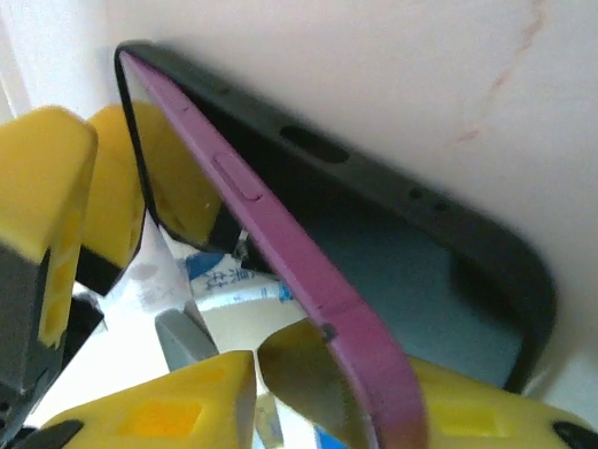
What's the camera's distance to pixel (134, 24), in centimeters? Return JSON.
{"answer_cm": 16.1}
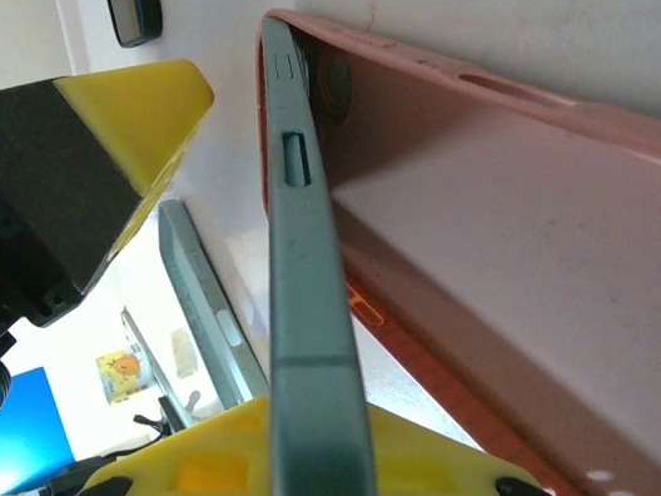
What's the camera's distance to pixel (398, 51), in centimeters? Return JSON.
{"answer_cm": 11.0}
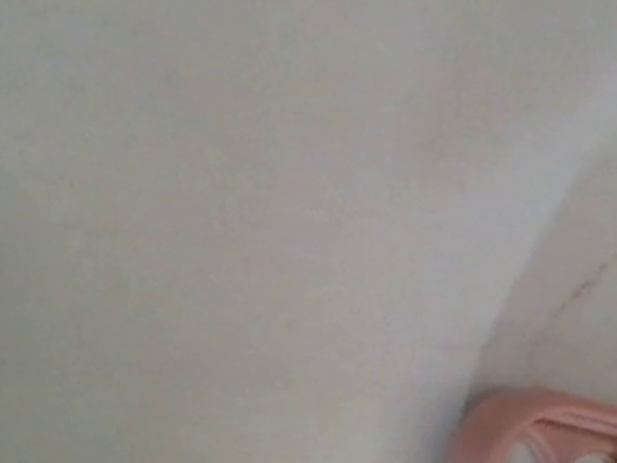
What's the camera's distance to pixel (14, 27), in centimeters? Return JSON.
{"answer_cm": 10.3}
